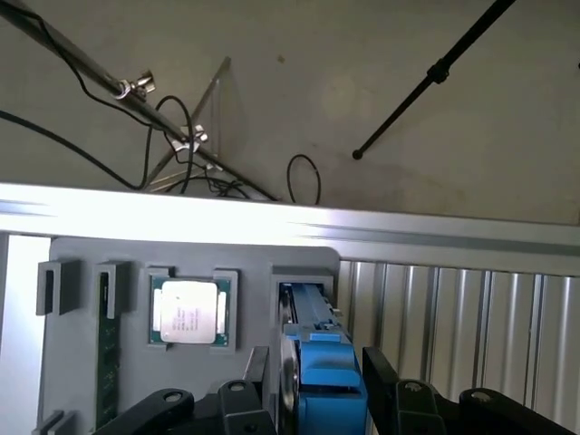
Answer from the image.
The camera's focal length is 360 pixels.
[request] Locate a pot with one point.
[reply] I can't tell, because I don't see any pot.
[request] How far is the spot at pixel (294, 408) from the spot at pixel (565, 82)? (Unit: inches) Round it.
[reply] Straight line: 57 inches.
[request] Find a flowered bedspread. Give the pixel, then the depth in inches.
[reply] This image doesn't seem to have a flowered bedspread in it.
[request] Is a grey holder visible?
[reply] yes
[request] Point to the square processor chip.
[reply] (188, 313)
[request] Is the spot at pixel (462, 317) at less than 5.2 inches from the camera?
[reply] no
